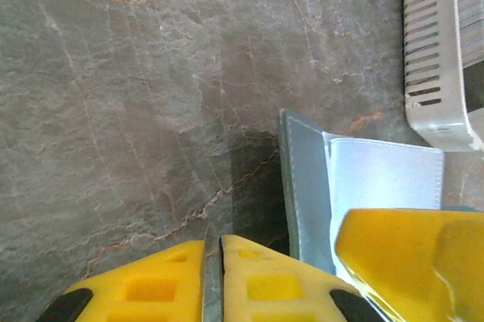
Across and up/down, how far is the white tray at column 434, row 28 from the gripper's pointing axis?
0.174 m right, 0.031 m up
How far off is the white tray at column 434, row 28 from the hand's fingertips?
around 0.270 m
